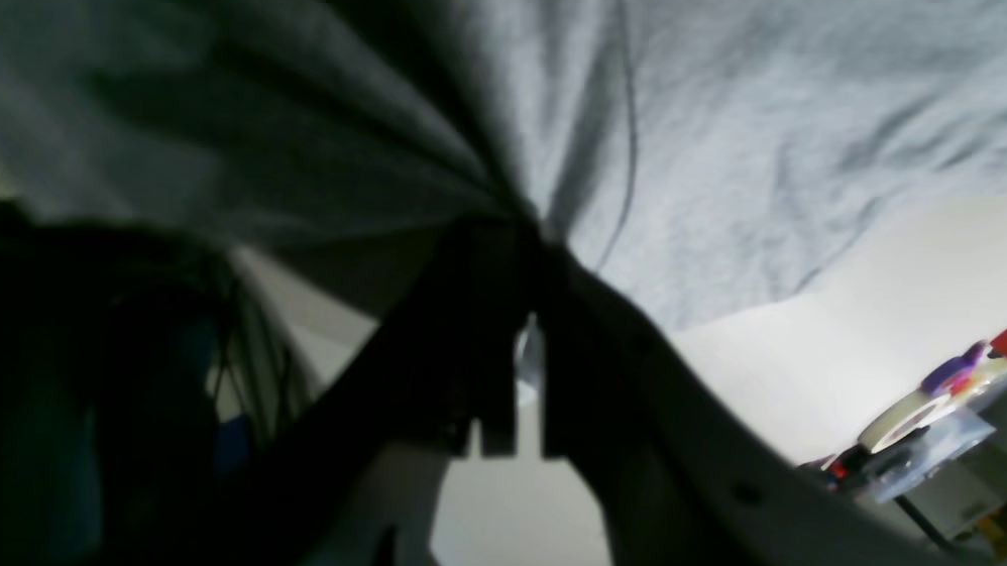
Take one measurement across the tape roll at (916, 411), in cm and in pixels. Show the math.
Real span ≈ 11.6 cm
Edge pixels: (861, 444), (947, 392)
Span in the image = sqrt((947 - 861)^2 + (444 - 392)^2) = 100 px
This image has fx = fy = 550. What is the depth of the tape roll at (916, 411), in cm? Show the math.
Depth = focal length * real span / span in the image = 550 * 11.6 / 100 = 63.8 cm
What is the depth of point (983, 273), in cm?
45.1
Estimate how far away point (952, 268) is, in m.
0.400
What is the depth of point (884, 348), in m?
0.463
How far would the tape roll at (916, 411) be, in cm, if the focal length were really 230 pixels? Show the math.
Depth = focal length * real span / span in the image = 230 * 11.6 / 100 = 26.7 cm
